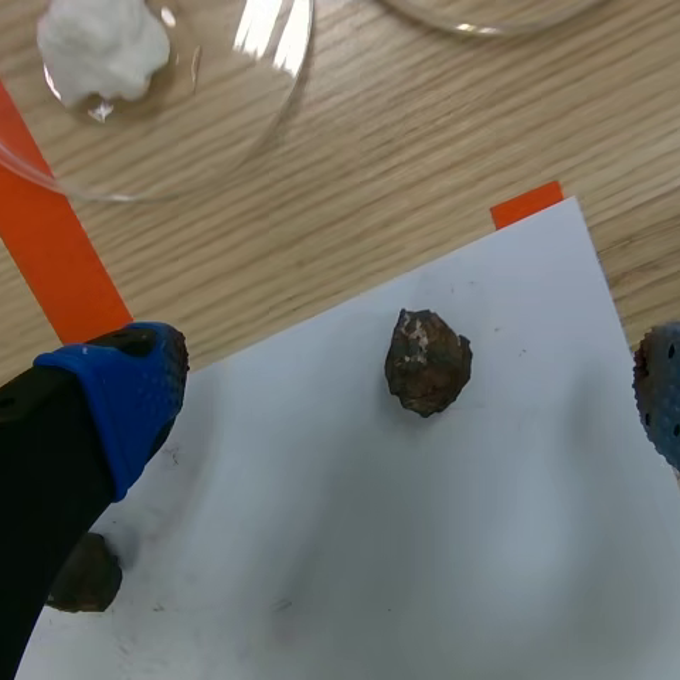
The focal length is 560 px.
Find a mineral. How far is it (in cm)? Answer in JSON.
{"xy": [427, 363], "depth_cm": 13.0}
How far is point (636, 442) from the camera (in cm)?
15.8
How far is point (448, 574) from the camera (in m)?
0.164
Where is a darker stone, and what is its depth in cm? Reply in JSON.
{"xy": [84, 574], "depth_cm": 14.7}
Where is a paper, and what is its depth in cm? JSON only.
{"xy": [502, 568], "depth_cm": 16.4}
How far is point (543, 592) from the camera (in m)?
0.166
